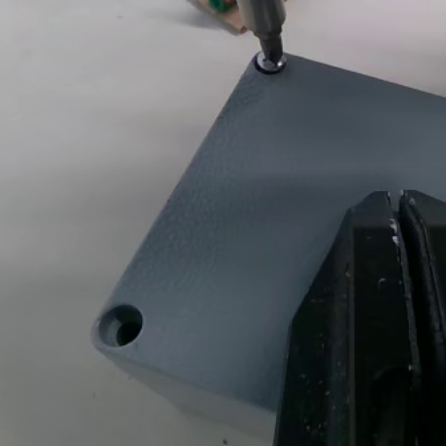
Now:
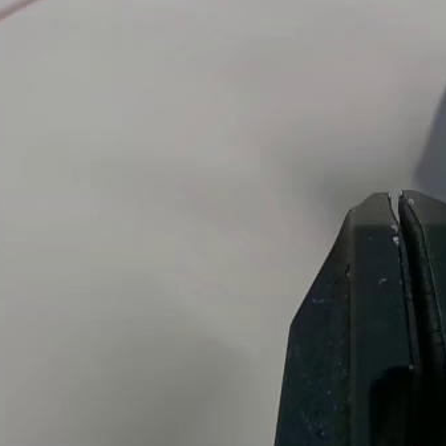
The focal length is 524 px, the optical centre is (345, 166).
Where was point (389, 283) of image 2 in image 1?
on the gripper
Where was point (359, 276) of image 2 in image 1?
on the gripper
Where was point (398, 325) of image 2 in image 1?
on the gripper
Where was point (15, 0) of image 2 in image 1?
out of view
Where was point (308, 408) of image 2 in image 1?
on the gripper
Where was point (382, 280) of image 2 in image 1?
on the gripper
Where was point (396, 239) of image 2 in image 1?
on the gripper
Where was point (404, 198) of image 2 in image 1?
on the gripper
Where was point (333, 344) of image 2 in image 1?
on the gripper
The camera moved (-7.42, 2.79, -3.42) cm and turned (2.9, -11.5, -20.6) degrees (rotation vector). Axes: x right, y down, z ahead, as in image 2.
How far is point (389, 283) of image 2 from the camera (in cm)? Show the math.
In image 1: it moves with the camera, so can't triangulate
Depth ≈ 6.7 cm
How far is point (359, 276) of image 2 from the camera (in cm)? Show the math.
In image 1: it moves with the camera, so can't triangulate
Depth ≈ 6.8 cm
